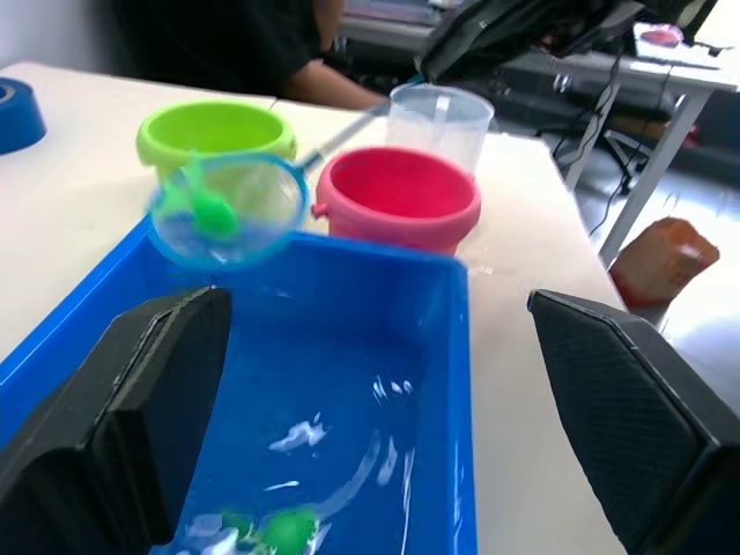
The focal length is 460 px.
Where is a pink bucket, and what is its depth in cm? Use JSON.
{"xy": [414, 179], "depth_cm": 33.9}
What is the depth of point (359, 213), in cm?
26.7
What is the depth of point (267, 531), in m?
0.187
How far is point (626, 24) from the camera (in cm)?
20.5
